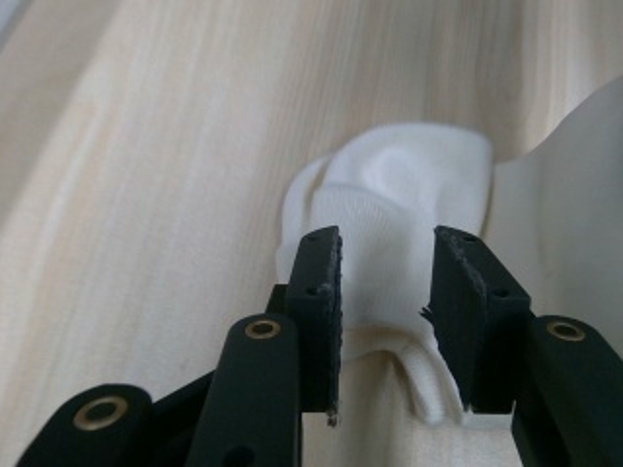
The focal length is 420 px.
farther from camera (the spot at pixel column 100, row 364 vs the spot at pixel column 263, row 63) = spot at pixel column 263, row 63
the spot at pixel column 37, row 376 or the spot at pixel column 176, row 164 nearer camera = spot at pixel column 37, row 376
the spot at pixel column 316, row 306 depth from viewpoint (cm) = 7
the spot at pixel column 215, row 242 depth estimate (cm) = 15
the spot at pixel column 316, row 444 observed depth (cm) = 13
